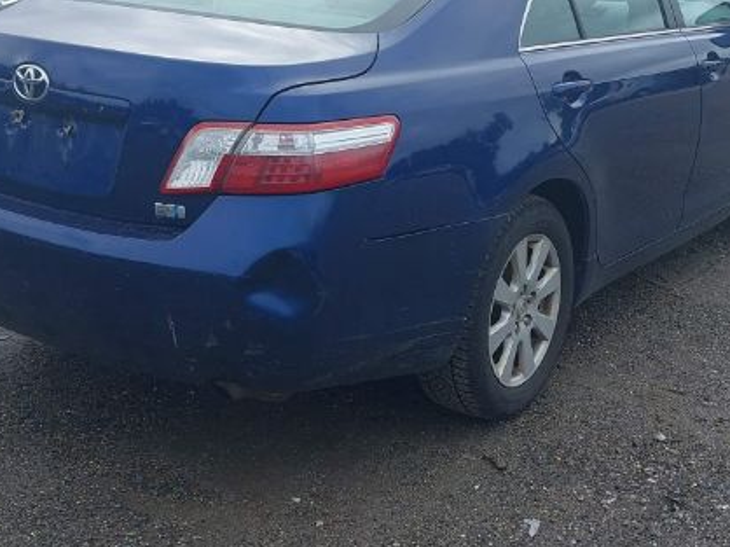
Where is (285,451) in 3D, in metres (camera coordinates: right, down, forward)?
(-0.24, 0.54, 3.75)

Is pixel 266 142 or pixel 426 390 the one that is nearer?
pixel 266 142

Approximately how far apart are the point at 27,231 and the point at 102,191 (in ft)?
0.84

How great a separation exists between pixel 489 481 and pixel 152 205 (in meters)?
1.29

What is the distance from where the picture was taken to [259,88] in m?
3.11

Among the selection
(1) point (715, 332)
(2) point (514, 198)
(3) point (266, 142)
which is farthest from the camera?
(1) point (715, 332)

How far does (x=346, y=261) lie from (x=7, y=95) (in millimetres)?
1086

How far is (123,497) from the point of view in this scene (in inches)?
136

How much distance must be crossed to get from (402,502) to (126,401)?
3.41 ft

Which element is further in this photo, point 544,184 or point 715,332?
point 715,332

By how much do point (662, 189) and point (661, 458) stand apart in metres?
1.19

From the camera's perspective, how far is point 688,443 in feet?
12.9

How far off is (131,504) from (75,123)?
1.05 meters

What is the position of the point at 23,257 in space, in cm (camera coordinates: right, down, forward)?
(-92, -4, 331)

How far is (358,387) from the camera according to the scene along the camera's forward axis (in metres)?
4.21

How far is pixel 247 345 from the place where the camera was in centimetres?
312

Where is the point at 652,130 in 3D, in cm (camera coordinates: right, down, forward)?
(104, -52, 442)

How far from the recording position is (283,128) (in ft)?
10.1

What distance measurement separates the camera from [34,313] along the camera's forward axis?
11.1ft

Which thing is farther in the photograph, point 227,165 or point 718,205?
point 718,205

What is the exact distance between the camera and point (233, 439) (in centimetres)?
380

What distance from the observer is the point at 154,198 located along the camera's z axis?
3152 millimetres

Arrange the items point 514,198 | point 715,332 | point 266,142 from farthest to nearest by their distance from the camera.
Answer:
point 715,332, point 514,198, point 266,142
